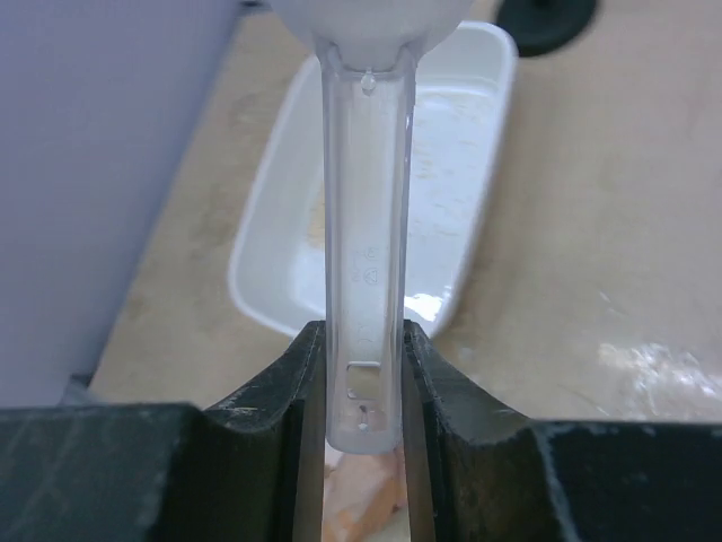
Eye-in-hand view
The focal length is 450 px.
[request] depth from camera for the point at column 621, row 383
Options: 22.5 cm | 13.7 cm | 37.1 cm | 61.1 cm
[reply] 37.1 cm
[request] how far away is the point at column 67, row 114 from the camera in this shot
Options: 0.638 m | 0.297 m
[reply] 0.638 m
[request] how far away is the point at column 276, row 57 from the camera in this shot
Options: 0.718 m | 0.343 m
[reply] 0.718 m
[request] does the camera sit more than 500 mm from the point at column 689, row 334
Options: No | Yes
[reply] No
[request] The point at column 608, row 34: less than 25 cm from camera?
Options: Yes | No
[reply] No
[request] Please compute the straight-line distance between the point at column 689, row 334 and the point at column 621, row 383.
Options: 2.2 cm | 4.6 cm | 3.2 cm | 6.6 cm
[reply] 6.6 cm
